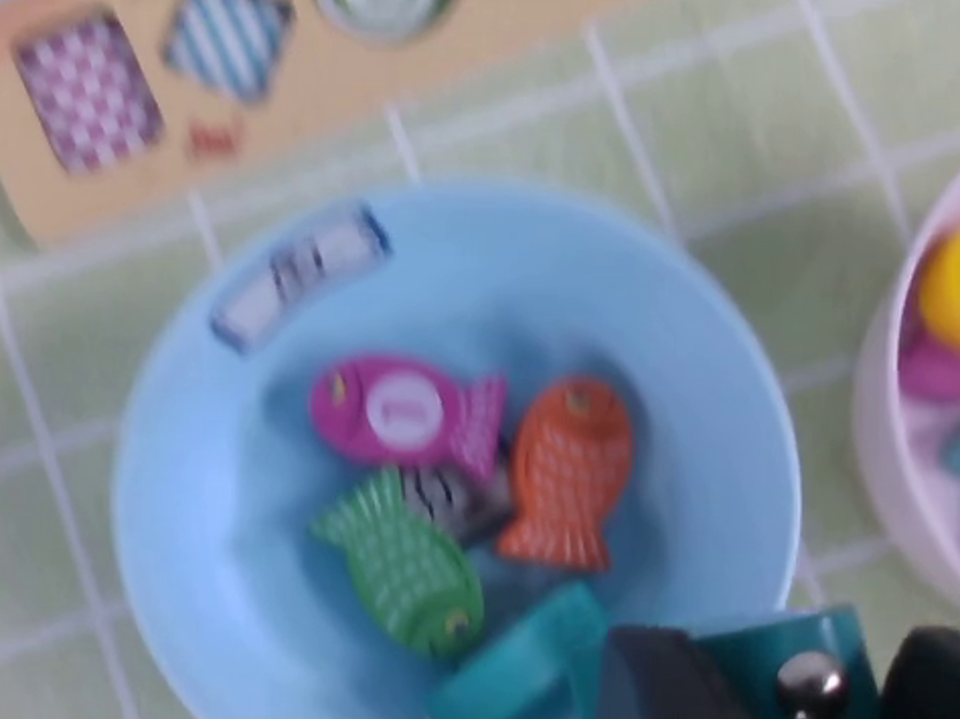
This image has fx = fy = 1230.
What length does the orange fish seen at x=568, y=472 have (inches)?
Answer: 1.5 in
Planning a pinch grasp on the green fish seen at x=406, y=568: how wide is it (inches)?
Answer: 0.9 in
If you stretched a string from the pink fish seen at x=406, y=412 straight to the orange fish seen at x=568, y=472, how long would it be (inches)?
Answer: 1.3 in
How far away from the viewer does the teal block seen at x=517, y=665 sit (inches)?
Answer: 9.1 in
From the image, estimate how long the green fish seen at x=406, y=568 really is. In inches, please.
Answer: 1.5 in
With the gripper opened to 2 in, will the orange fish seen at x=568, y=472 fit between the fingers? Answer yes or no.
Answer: yes
